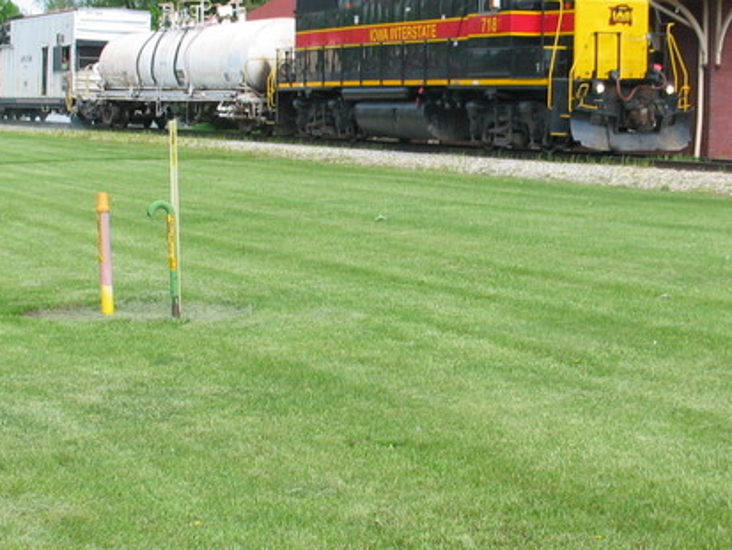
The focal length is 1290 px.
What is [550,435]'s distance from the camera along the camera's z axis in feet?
20.7

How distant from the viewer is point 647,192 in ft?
62.7

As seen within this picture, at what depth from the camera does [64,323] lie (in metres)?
9.48

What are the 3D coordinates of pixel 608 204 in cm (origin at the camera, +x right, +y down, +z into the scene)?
(327, -94, 1720)

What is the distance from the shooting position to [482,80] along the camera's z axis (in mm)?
26270

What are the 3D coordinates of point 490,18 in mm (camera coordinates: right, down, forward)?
(2502, -5179, 25846)

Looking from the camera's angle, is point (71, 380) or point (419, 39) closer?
point (71, 380)

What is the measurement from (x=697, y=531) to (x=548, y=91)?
2062 cm

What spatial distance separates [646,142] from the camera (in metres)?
25.6

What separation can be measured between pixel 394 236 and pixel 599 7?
12485 millimetres

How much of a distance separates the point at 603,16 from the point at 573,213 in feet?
32.6

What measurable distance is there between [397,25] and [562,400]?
76.8 ft

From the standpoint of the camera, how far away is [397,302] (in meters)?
10.0

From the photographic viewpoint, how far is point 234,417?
6827 millimetres

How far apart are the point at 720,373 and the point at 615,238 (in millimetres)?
6167

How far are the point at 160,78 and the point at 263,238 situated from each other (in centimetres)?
2793

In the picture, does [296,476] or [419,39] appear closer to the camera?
[296,476]

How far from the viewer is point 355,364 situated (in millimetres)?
7944

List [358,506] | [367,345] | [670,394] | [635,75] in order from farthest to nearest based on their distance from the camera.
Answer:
1. [635,75]
2. [367,345]
3. [670,394]
4. [358,506]

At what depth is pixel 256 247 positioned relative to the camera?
1343 centimetres

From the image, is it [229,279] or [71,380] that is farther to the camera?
[229,279]

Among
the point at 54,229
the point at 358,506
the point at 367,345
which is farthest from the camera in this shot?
the point at 54,229

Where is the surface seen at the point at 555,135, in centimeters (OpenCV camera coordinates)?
(377, -277, 2543)
